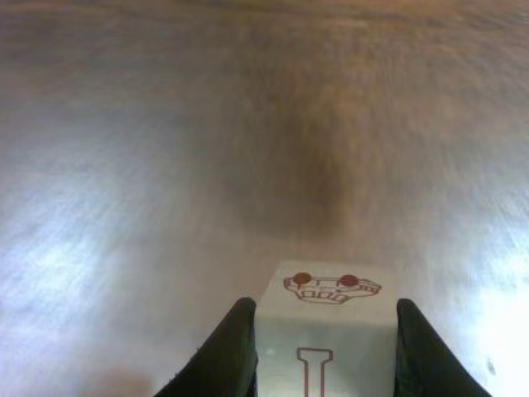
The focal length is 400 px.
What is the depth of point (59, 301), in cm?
16.1
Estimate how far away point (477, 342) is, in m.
0.14
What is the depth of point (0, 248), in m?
0.15
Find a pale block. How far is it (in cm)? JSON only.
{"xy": [324, 312], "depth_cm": 8.4}
